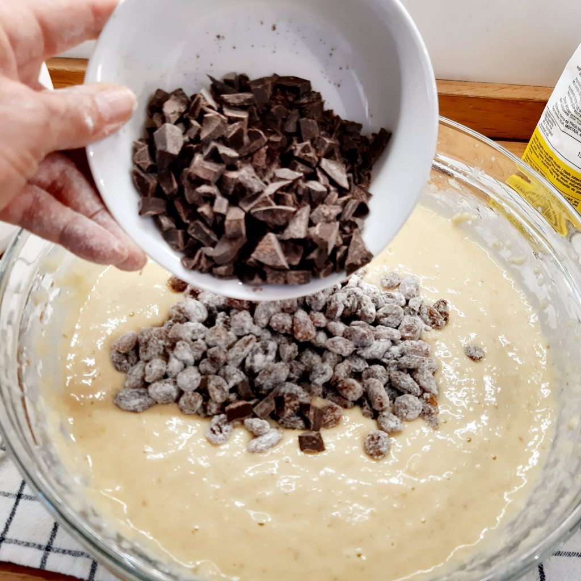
Of the spot at pixel (x=510, y=4) and the chocolate chunk @ (x=357, y=253), the shallower in depth is the chocolate chunk @ (x=357, y=253).
The z-distance from the camera to the flour-dusted raisin @ (x=134, y=400) is thirty-five centimetres.
From the lens, the chocolate shard @ (x=273, y=215) is about thirty-one centimetres away.
As the crow flies, the flour-dusted raisin @ (x=134, y=400) to the chocolate chunk @ (x=357, y=253) is eleven centimetres.
The distance from the camera to the spot at pixel (x=110, y=340) is thirty-eight centimetres.
The spot at pixel (x=550, y=346) appears at a camera distance of thirty-nine centimetres.
Measured in 3D, the distance from the spot at pixel (x=110, y=340) to the spot at pixel (x=28, y=403) is five centimetres.
